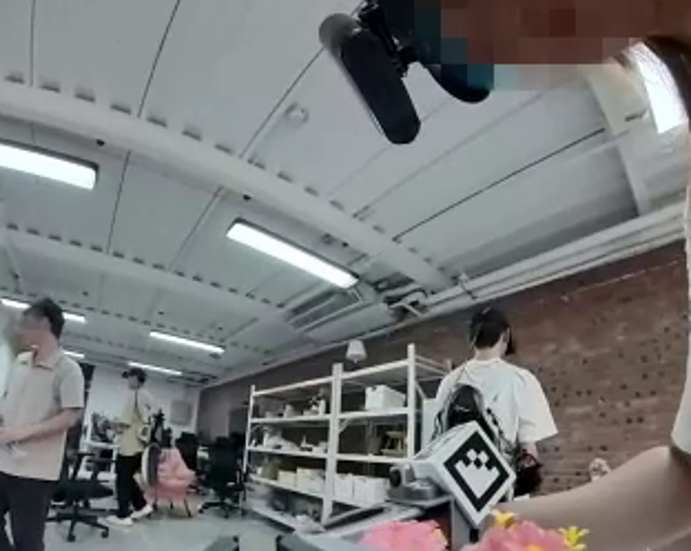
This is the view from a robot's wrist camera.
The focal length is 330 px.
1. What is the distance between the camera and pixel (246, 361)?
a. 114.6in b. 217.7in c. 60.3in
b
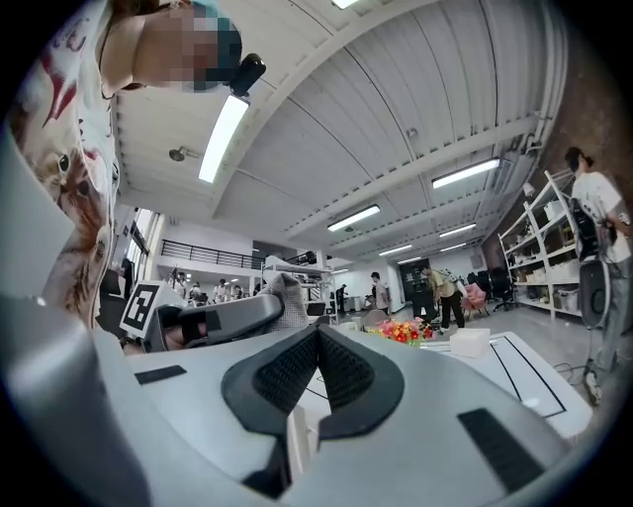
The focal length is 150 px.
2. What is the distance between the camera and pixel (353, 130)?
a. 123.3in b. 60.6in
b
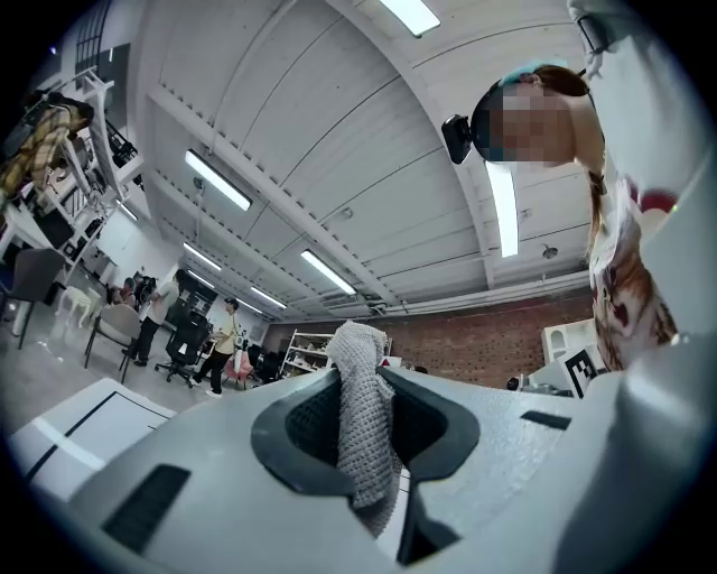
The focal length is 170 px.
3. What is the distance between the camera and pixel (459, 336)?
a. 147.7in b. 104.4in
b
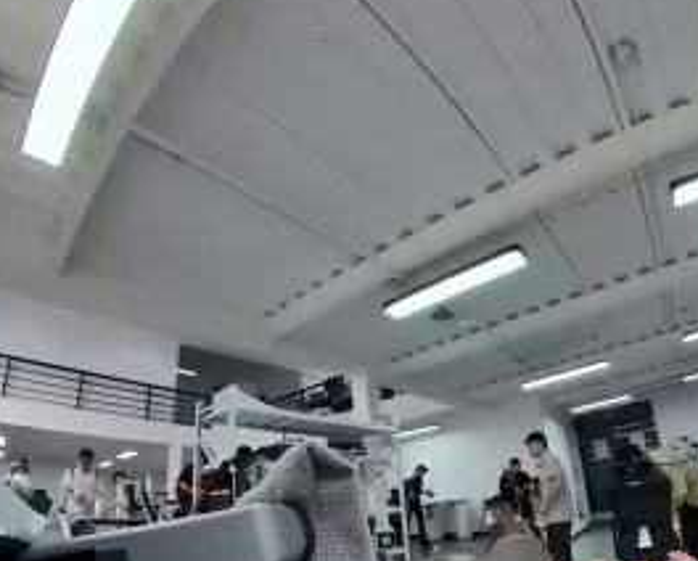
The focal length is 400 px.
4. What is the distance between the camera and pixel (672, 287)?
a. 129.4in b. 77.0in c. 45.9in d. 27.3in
a
